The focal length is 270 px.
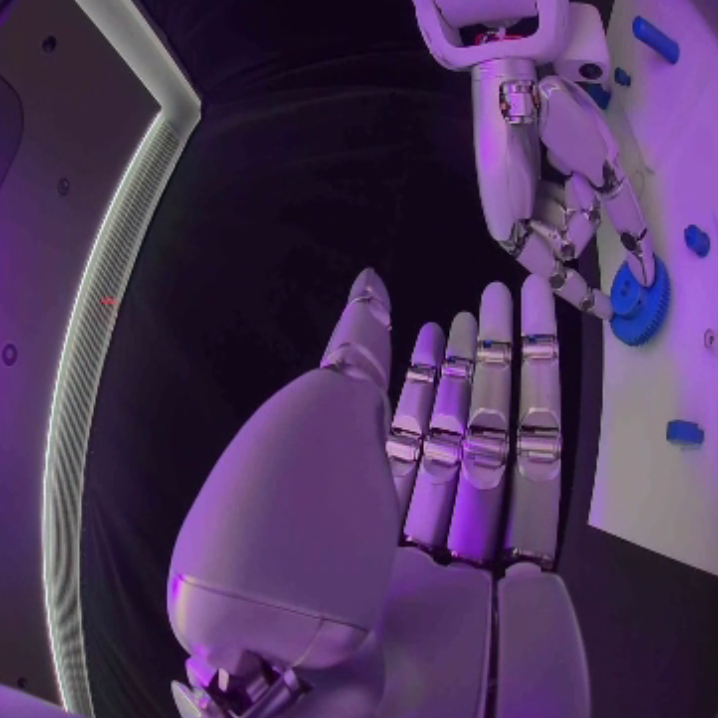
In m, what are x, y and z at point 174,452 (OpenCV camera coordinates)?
(-0.499, 0.195, 0.613)

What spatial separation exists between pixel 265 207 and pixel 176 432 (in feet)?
1.880

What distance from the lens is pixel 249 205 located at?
2.492 feet

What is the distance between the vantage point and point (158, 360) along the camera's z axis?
2.335 feet

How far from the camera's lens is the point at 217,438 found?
586 mm

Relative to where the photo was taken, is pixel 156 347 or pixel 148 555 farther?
pixel 156 347

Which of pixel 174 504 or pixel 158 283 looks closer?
pixel 174 504

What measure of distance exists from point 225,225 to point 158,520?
0.739m

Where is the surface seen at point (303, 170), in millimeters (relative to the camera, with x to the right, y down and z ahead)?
(-161, -455, 737)

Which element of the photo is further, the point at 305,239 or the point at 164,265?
the point at 164,265

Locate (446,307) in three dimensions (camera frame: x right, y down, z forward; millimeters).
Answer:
(172, -83, 520)

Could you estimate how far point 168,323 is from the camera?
73.8 cm

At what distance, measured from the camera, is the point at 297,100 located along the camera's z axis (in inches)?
34.18

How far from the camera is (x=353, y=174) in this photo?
67.8cm

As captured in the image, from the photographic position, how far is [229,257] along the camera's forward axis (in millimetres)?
723

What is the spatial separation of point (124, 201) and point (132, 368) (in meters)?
0.616

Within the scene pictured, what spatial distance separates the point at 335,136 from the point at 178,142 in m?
0.891

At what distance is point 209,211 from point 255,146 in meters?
0.258

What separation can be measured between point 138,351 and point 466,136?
3.805ft

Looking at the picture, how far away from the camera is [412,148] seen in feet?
2.133

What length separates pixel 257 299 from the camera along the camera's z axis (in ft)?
2.140
